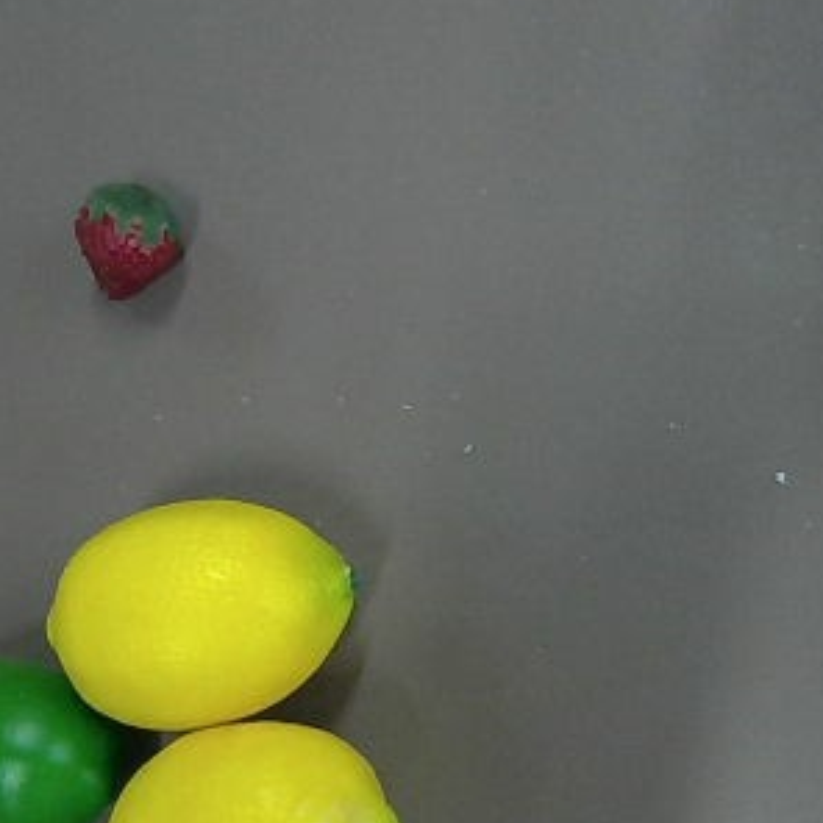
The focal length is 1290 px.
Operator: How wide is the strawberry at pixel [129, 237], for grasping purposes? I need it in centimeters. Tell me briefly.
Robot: The strawberry at pixel [129, 237] measures 3.1 centimetres across.
